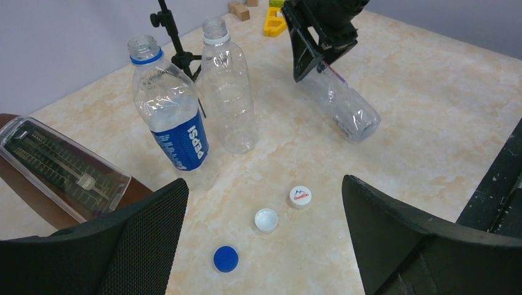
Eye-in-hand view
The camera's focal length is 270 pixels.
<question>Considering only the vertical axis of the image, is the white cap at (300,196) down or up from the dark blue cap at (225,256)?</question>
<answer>up</answer>
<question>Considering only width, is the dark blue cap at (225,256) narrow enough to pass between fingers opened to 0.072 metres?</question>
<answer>yes</answer>
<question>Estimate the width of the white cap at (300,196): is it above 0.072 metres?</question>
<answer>no</answer>
